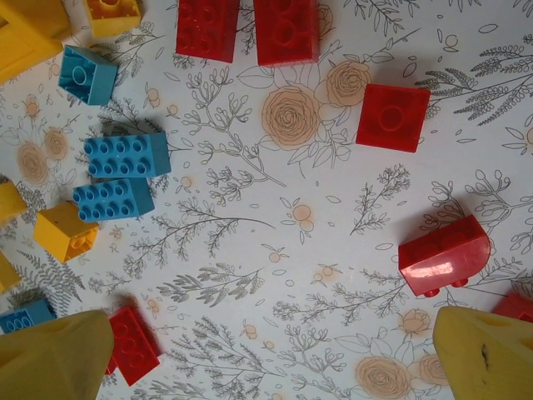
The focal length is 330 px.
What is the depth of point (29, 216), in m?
0.333
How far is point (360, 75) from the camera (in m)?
0.191
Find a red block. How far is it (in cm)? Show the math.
Position in the image: (393, 114)
Edge pixels: (361, 110), (422, 122)
Apparent size = sqrt((422 - 361)^2 + (122 - 110)^2) = 62 px
Actual size: about 3.1 cm
Distance = focal length * actual size / apparent size = 330 * 3.1 / 62 = 16.5 cm
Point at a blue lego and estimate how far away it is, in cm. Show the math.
Position in the image: (87, 75)
Edge pixels: (80, 100), (92, 52)
Apparent size = sqrt((92 - 80)^2 + (100 - 52)^2) = 49 px
Actual size: about 3.5 cm
Distance = focal length * actual size / apparent size = 330 * 3.5 / 49 = 23.6 cm
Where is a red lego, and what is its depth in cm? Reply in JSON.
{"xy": [286, 22], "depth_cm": 17.5}
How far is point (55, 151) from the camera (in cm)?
29.4
